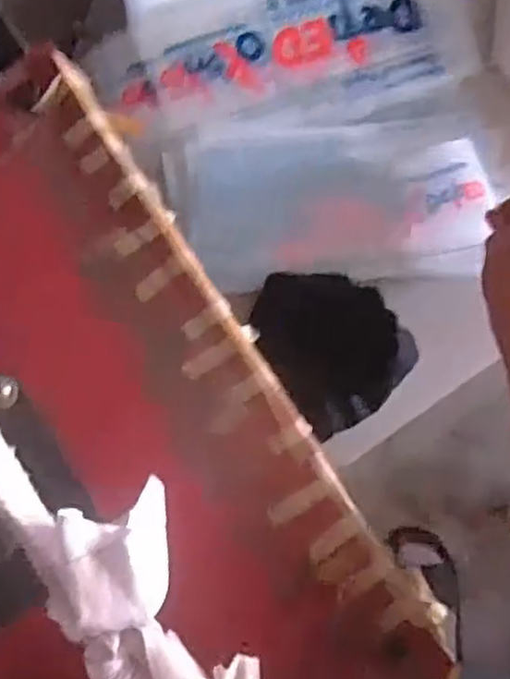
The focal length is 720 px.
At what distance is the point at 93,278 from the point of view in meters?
0.46

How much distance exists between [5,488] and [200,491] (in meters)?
0.13

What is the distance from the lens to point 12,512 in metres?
0.33

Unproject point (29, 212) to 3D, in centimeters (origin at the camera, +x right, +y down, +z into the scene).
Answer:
(-14.4, -8.1, 46.2)

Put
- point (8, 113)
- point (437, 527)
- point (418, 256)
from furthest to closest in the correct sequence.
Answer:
point (437, 527), point (418, 256), point (8, 113)

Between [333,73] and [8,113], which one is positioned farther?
[333,73]

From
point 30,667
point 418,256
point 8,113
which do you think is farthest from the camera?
point 418,256

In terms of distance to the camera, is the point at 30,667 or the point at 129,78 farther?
the point at 129,78

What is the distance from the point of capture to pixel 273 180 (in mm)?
625

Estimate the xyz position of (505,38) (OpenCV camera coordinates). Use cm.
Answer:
(21.1, -25.2, 61.4)

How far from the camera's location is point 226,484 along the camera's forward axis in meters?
0.43

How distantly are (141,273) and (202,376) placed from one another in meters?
0.08

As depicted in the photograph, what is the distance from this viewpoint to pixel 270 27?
61.4 centimetres

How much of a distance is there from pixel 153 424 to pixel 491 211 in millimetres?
315

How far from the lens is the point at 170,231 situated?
1.493ft

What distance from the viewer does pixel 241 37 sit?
0.61m

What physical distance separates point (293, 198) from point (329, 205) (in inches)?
1.26

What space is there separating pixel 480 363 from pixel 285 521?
0.24 meters

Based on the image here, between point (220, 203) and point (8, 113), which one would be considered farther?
point (220, 203)

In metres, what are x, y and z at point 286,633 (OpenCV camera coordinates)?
(0.019, 0.178, 0.427)

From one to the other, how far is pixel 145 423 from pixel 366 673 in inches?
7.86

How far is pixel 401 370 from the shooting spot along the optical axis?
1.886 ft

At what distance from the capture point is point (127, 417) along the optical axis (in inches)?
17.59
